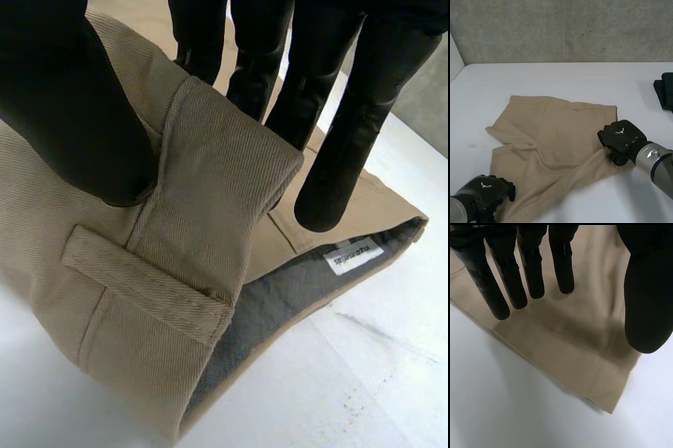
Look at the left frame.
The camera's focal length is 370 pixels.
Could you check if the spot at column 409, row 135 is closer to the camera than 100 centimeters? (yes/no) Yes.
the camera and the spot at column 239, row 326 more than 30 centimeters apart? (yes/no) No.
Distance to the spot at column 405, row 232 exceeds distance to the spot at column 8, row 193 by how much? About 17.6 centimeters further away.
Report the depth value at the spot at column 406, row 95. Estimated at 64.9 centimeters.
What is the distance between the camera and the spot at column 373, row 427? Looks like 18.6 centimeters.
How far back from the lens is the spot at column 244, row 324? About 18.8 centimeters.
